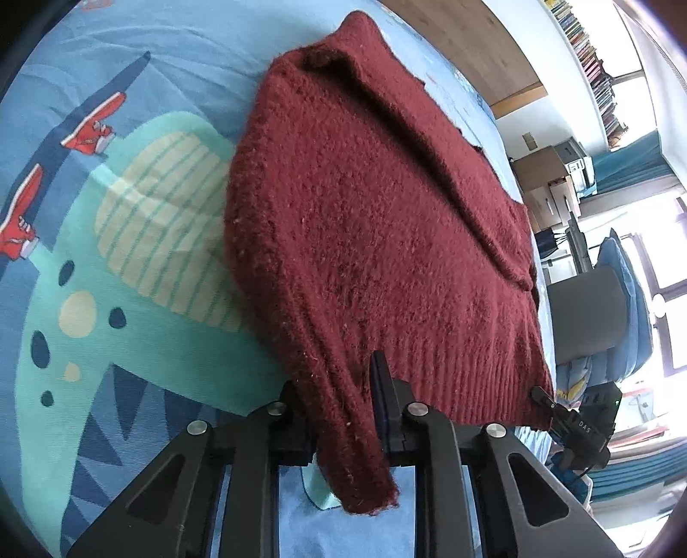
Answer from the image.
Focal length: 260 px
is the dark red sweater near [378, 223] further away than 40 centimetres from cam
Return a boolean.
False

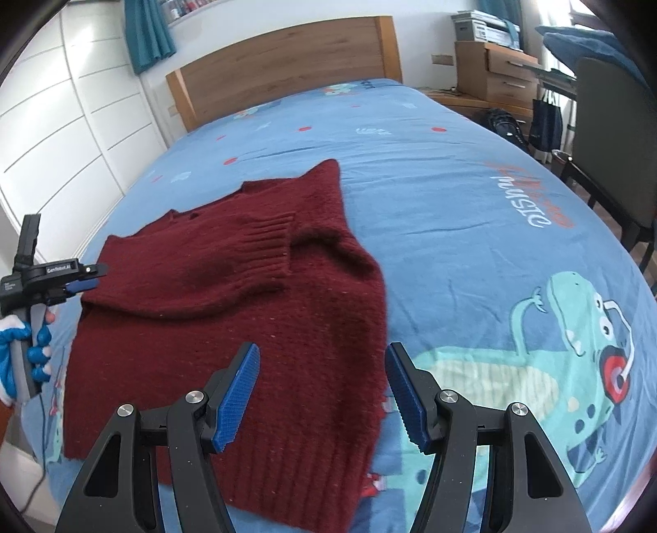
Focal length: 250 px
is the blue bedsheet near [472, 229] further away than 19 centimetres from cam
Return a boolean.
True

